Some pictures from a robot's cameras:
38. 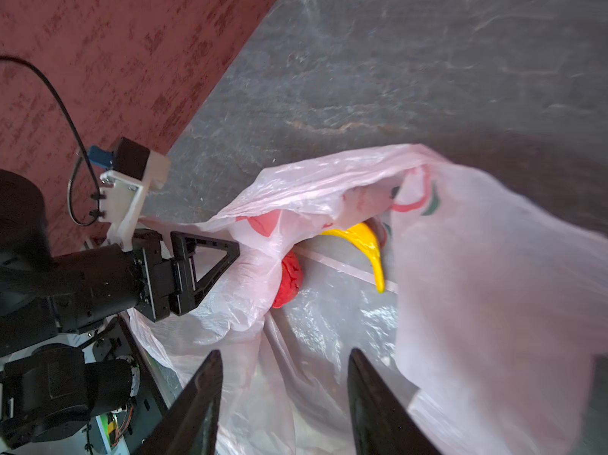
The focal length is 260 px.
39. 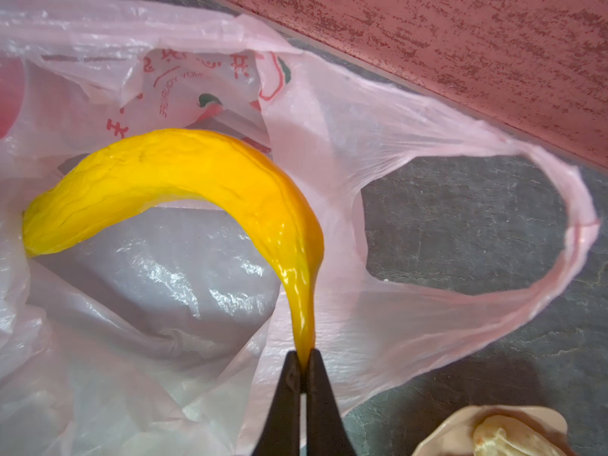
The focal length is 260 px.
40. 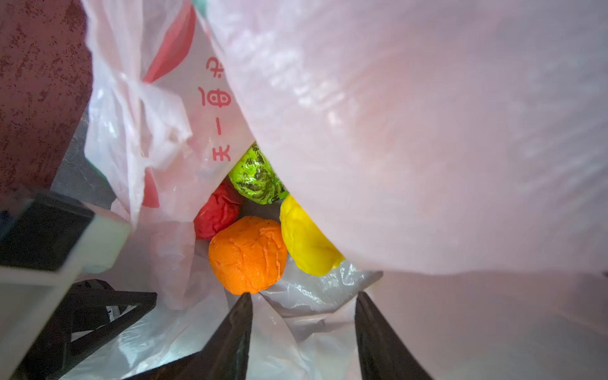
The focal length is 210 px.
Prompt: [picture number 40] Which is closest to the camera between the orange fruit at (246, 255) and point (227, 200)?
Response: The orange fruit at (246, 255).

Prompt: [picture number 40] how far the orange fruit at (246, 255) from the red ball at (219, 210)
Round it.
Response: Roughly 6 centimeters.

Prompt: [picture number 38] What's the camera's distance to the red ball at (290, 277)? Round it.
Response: Roughly 29 centimeters.

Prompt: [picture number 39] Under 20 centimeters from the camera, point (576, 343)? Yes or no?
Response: No.

